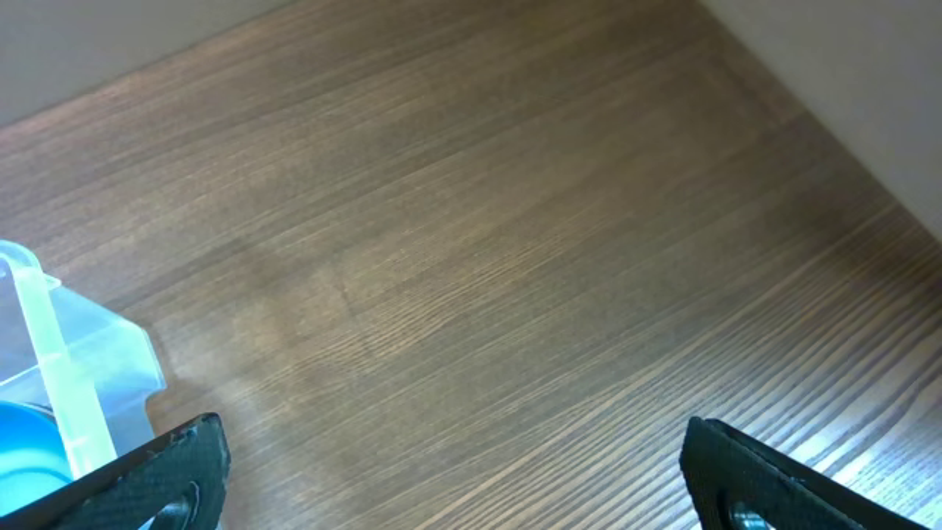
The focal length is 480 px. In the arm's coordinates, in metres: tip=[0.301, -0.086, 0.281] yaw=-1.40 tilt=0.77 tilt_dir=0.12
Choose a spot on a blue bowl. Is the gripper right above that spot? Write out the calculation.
Blue bowl: at (34, 461)
Where the gripper would land: (452, 435)
Error right in the picture ~ -0.270 m
Error up in the picture ~ -0.017 m
Picture right, in the arm's axes = (cos(yaw), sin(yaw)) = (cos(-1.40), sin(-1.40)) = (0.170, -0.985)
Picture up, in the arm's axes = (-sin(yaw), cos(yaw)) = (0.985, 0.170)
Move = error right * picture right + error up * picture up = -0.270 * (0.170, -0.985) + (-0.017) * (0.985, 0.170) = (-0.063, 0.263) m
New position = tip + move = (0.301, -0.086) + (-0.063, 0.263) = (0.238, 0.177) m
Distance to move = sqrt((-0.063)**2 + 0.263**2) = 0.270 m
Lined up (within 0.02 m)? 0.270 >= 0.02, so no
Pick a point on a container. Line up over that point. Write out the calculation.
Container: at (80, 368)
Where the gripper would land: (452, 435)
Error right in the picture ~ -0.216 m
Error up in the picture ~ 0.035 m
Picture right, in the arm's axes = (cos(yaw), sin(yaw)) = (cos(-1.40), sin(-1.40)) = (0.170, -0.985)
Picture up, in the arm's axes = (-sin(yaw), cos(yaw)) = (0.985, 0.170)
Move = error right * picture right + error up * picture up = -0.216 * (0.170, -0.985) + 0.035 * (0.985, 0.170) = (-0.002, 0.219) m
New position = tip + move = (0.301, -0.086) + (-0.002, 0.219) = (0.299, 0.133) m
Distance to move = sqrt((-0.002)**2 + 0.219**2) = 0.219 m
Already lined up (within 0.02 m)? 0.219 >= 0.02, so no
